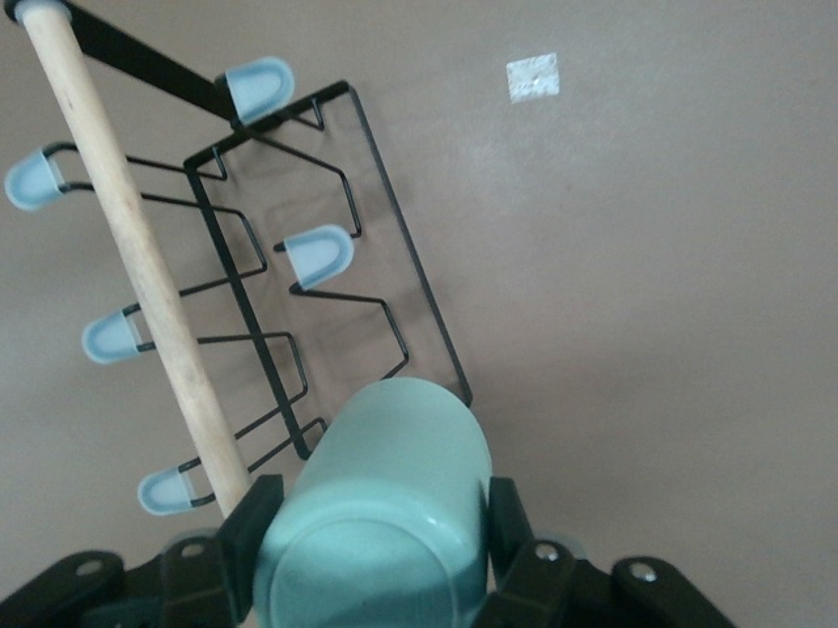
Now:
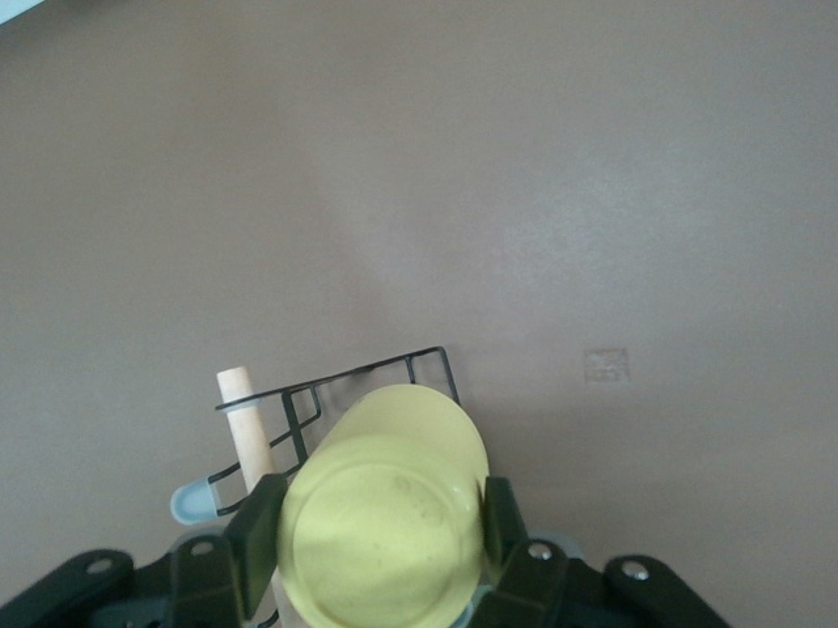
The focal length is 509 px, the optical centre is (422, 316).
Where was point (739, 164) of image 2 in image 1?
out of view
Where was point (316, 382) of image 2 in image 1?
[220, 148]
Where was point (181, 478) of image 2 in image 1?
[96, 281]
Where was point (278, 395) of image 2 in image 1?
[182, 176]
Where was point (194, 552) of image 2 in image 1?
on the gripper
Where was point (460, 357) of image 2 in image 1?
[373, 96]
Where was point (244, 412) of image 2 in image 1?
[40, 15]
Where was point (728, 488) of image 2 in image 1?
[672, 198]
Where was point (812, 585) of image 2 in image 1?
[759, 287]
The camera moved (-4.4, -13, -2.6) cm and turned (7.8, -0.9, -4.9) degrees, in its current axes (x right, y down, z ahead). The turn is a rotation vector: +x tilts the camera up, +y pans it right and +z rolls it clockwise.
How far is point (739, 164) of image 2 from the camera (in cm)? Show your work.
Match in image 1: out of view, so can't triangulate
Depth by eye: about 33.5 cm
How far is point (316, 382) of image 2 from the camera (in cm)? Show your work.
Match in image 1: (220, 148)
Lens distortion: small
Without the rotation = (220, 148) rotated by (-7.8, 0.9, 4.9) degrees = (248, 207)
Disparity in y = 207 - 382 = -175 px
Pixels from centre = 207 - 316 = -109 px
Depth = (focal length * move down - pixels from centre * move ahead) / disparity = (509 * (-13) - (-109) * (-2.6)) / (-175) = (-6617 - 283.4) / (-175) = -6900.4 / (-175) = 39.4 cm
